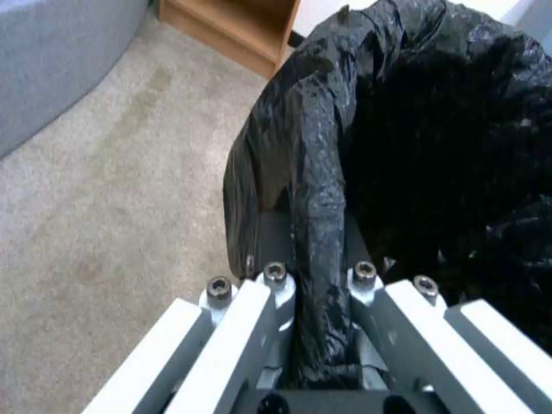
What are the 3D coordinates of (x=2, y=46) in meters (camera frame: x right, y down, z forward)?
(-0.383, -0.168, 0.389)

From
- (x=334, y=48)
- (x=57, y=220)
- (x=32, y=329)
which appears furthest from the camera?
(x=57, y=220)

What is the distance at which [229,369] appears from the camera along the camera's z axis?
0.064m

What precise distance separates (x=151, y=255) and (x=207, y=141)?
0.896 ft

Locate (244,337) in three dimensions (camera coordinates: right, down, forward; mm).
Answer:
(-8, 25, 71)

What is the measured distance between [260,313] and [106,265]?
1.450ft

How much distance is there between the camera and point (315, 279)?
8.9cm

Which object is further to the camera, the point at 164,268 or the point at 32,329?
the point at 164,268

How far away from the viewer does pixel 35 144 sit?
0.486m

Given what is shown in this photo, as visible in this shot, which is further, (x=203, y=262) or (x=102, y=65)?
(x=102, y=65)

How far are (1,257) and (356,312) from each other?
19.62 inches

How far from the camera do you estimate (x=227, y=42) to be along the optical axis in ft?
2.938

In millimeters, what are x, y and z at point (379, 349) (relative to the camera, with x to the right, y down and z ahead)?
(31, 32, 84)

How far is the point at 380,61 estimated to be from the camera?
0.137 meters

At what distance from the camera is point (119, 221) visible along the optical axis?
47.7 centimetres

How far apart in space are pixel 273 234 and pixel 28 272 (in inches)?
17.53

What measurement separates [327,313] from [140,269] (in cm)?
43.8

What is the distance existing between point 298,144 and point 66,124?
599mm

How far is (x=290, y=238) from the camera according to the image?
10.4cm

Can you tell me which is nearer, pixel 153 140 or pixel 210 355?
pixel 210 355

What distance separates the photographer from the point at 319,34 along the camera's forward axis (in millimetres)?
130

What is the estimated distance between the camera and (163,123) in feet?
2.107

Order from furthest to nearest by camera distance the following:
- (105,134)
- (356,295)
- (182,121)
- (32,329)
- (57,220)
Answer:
(182,121), (105,134), (57,220), (32,329), (356,295)
